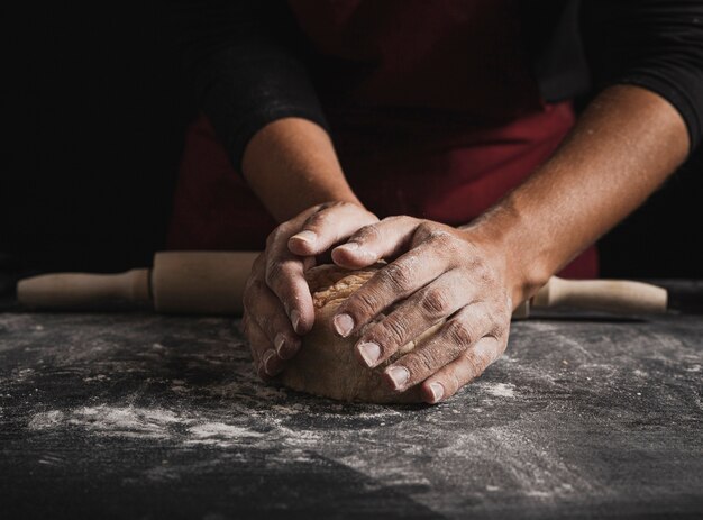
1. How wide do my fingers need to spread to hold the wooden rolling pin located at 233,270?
approx. 4.3 cm
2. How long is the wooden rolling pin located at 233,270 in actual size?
approx. 45.2 cm
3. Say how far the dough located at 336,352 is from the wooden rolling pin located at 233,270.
approx. 20.6 cm
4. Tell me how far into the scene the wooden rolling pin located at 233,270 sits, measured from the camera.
approx. 88.9 cm
